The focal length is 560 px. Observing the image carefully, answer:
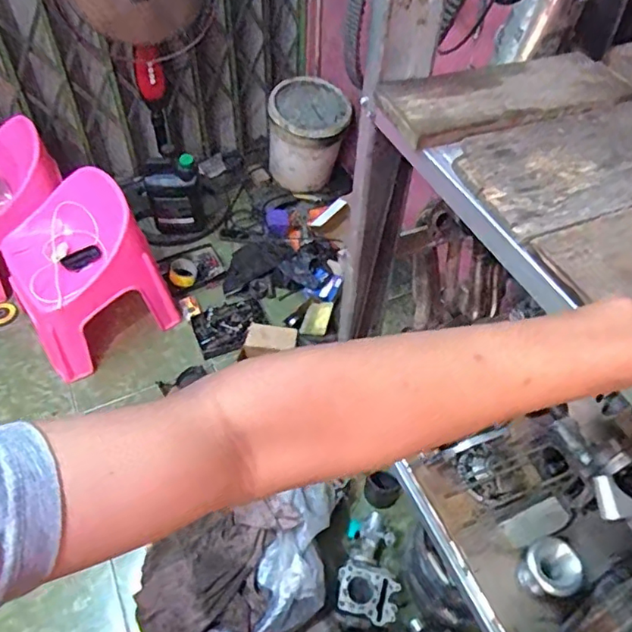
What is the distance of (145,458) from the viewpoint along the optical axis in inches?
10.94

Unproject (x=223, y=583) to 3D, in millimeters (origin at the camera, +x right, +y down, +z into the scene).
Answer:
(-181, 518, 1116)

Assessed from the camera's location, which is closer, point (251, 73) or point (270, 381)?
point (270, 381)

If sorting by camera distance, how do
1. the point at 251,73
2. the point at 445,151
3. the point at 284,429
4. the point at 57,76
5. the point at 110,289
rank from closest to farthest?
1. the point at 284,429
2. the point at 445,151
3. the point at 110,289
4. the point at 57,76
5. the point at 251,73

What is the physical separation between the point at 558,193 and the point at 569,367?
0.290 metres

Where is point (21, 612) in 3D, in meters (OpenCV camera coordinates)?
(-0.642, 0.644, 1.247)

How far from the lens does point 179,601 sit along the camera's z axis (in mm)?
1093

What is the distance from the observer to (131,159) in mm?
2100

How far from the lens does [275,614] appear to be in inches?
43.50

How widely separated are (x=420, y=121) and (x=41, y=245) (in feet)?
4.359

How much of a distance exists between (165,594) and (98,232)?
97.9 cm

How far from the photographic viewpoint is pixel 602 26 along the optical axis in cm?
86.1

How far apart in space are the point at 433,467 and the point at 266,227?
1.193 metres

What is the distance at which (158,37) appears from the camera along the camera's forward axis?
1.658 meters

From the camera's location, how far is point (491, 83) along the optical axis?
0.641m

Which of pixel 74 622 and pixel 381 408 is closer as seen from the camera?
pixel 381 408

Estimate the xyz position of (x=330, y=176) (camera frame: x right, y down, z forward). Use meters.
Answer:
(0.054, -0.519, 2.049)

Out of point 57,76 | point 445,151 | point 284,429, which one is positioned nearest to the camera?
point 284,429

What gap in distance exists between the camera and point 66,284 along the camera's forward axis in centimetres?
155.8

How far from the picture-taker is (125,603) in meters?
1.295

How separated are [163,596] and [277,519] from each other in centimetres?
25.8

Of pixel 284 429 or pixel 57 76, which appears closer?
pixel 284 429

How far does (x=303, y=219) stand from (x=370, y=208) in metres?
1.168
